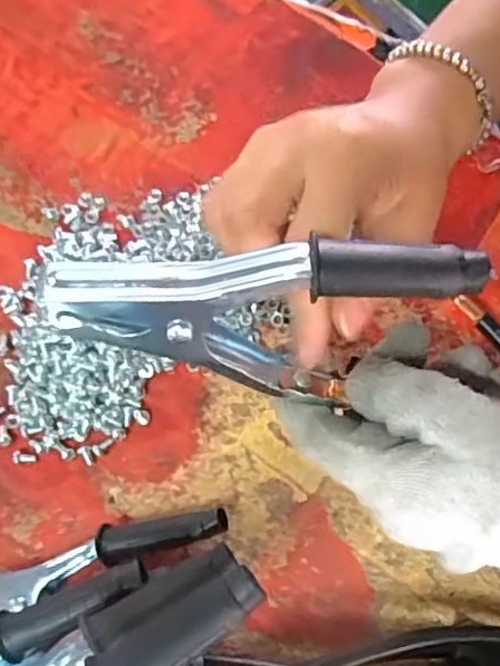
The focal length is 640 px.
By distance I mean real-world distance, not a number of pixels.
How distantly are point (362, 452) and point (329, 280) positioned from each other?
6.8cm

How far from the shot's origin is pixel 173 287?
8.62 inches

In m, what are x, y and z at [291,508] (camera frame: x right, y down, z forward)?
(0.023, 0.094, 0.328)

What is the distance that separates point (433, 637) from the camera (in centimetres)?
26.6

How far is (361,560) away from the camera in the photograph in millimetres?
313

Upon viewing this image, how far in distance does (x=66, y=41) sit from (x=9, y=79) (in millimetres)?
42

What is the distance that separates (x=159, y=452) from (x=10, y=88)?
25.0cm

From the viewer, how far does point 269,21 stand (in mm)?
442

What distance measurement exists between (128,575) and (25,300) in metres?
0.19

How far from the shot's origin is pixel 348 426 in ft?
0.81

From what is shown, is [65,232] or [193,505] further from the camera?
[65,232]

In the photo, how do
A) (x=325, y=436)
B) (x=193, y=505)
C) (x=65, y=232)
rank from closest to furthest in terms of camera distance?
(x=325, y=436) → (x=193, y=505) → (x=65, y=232)

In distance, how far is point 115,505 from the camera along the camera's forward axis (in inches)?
13.50

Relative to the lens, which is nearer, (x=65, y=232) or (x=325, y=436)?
(x=325, y=436)

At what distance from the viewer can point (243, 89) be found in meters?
0.43

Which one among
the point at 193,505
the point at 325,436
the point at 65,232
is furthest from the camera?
the point at 65,232

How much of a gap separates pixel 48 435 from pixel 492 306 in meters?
0.25

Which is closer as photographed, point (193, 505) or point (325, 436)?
point (325, 436)

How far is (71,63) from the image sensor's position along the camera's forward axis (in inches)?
17.71

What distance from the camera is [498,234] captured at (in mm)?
369

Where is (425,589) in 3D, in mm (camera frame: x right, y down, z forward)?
(90, 132, 302)

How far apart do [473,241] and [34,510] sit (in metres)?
0.29

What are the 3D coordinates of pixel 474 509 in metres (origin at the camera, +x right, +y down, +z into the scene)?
(0.081, 0.064, 0.215)
